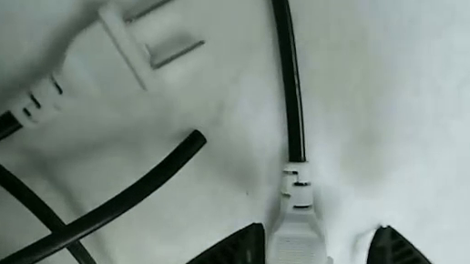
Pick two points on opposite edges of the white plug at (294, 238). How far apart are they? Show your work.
True size ~ 1.8 cm
Edges: (269, 236), (325, 241)
Apparent size = sqrt((325 - 269)**2 + (241 - 236)**2) = 56 px
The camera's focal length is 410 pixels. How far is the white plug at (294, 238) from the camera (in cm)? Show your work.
Distance from the camera = focal length * true size / apparent size = 410 * 1.8 / 56 = 13.2 cm
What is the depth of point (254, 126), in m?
0.126
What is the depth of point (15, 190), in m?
0.121
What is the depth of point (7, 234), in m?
0.135
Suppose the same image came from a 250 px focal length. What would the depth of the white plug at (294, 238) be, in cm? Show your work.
Distance from the camera = focal length * true size / apparent size = 250 * 1.8 / 56 = 8.0 cm
